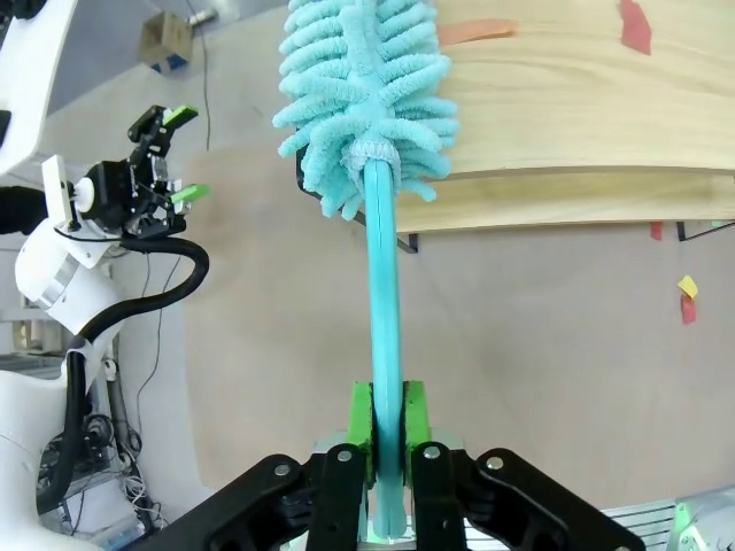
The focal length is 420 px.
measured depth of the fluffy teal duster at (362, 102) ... 13.9 cm
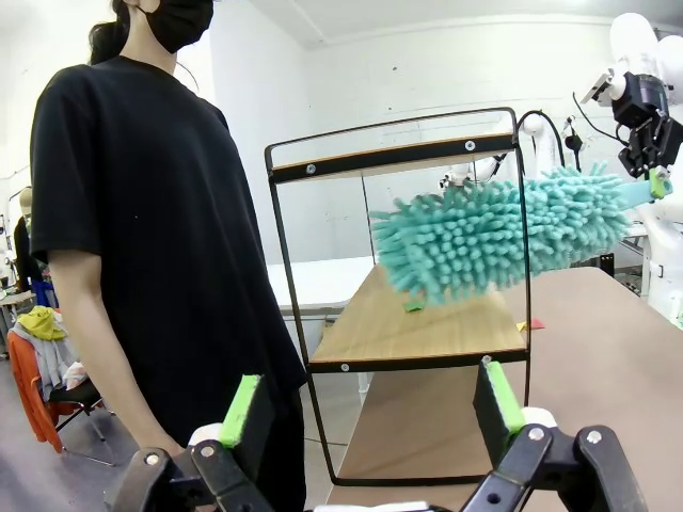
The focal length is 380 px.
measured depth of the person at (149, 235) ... 40.0 cm
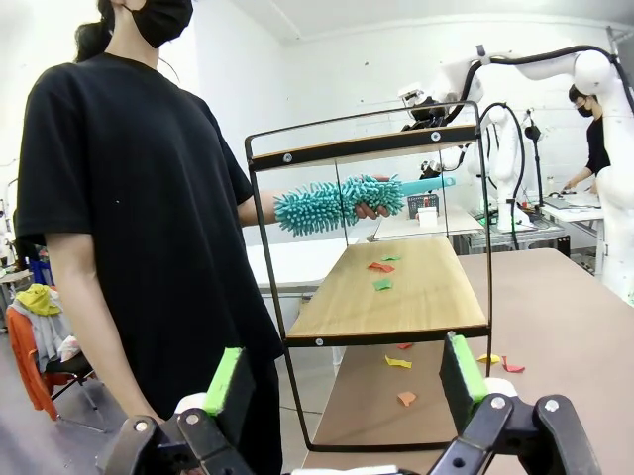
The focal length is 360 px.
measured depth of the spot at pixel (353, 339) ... 33.5 cm
